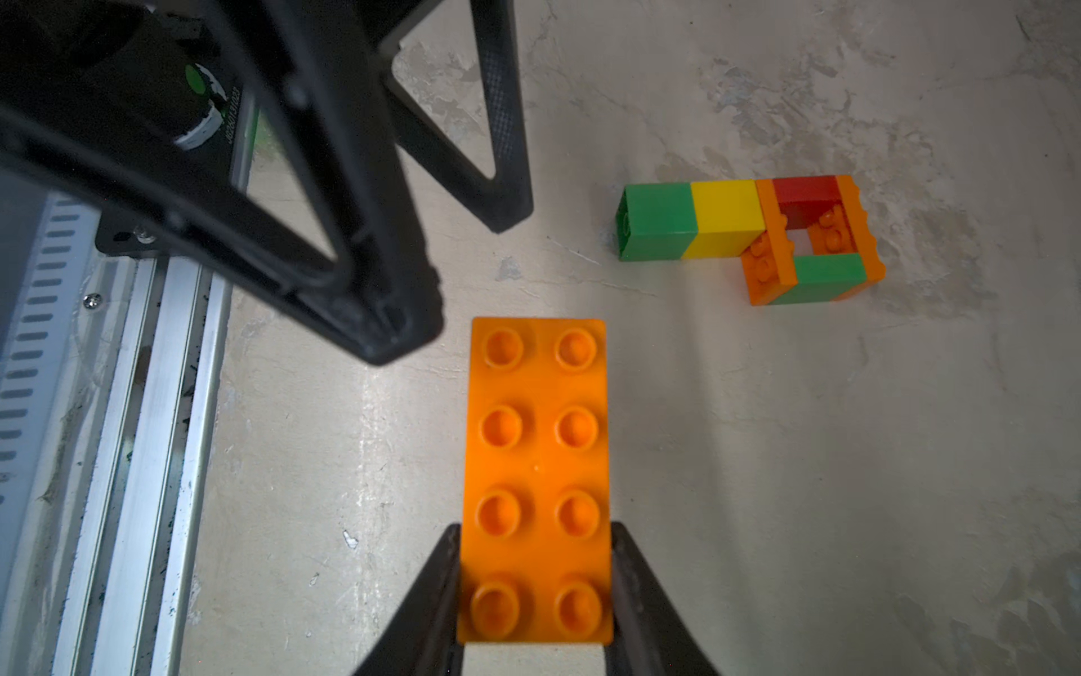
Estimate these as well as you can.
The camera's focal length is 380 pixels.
Input: How wide is the long orange brick, for grasping purposes, in m? Roughly is fine. Reply in plain English.
Output: 0.03 m or so.
Input: distance from camera to the long orange brick, in m? Roughly is fine. Reply in plain English.
Output: I'd estimate 0.09 m.
